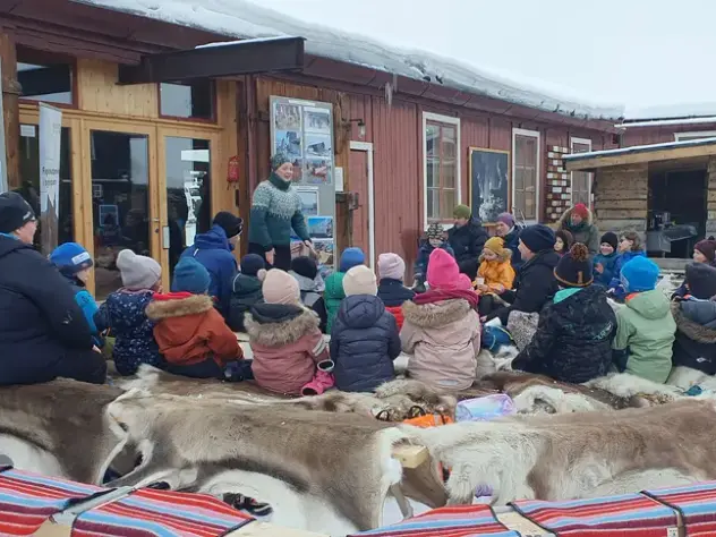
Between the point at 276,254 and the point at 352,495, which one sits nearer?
the point at 352,495

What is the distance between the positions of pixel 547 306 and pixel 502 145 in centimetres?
847

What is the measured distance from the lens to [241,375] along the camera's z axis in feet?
13.9

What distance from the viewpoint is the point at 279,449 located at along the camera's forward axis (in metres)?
2.93

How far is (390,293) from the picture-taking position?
4.78 m

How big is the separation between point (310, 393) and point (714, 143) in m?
8.64

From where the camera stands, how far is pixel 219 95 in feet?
25.4

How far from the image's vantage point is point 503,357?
188 inches

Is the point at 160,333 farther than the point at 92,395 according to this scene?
Yes

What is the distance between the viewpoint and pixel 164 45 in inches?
275

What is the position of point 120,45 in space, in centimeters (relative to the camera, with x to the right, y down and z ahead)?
(-205, -192, 668)

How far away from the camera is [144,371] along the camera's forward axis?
409 cm

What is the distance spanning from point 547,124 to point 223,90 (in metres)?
7.52

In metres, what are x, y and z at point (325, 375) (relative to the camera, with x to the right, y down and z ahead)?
(-0.17, 0.56, 4.02)

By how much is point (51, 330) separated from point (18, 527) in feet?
4.14

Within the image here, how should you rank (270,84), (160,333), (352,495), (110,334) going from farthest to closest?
1. (270,84)
2. (110,334)
3. (160,333)
4. (352,495)

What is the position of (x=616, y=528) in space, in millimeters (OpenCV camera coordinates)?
(824, 828, 2414)

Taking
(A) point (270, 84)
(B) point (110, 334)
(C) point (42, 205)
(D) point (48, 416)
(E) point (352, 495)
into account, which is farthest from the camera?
(A) point (270, 84)

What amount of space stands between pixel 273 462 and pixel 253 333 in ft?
3.51

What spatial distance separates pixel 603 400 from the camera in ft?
12.9

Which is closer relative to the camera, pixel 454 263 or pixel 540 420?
pixel 540 420

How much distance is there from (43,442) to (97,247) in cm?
363

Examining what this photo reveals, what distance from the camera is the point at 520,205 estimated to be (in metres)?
12.9
